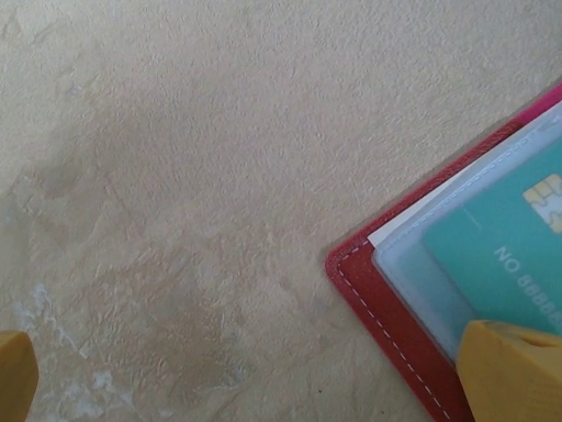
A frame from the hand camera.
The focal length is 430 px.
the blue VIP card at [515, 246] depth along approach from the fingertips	1.0 centimetres.
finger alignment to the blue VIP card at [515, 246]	Right by 6.0 centimetres, then up by 1.9 centimetres.
